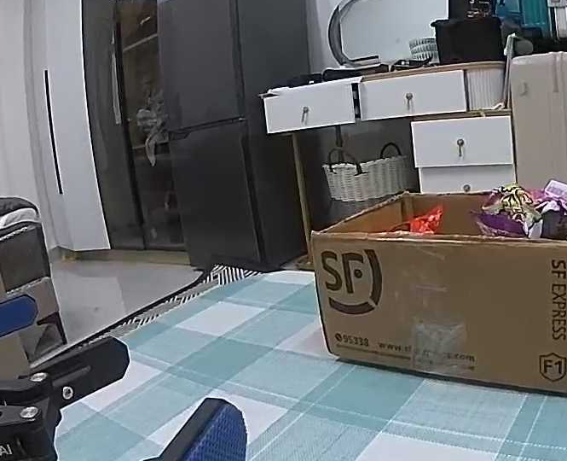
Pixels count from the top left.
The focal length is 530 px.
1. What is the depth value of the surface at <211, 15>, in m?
2.436 metres.
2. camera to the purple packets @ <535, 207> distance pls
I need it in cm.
35.1 centimetres.
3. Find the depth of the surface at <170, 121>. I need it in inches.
109.6 inches.
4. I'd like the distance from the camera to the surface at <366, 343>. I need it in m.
0.424 metres.
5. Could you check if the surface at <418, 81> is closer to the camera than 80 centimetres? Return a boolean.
False
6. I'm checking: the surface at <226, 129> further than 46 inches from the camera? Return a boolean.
True
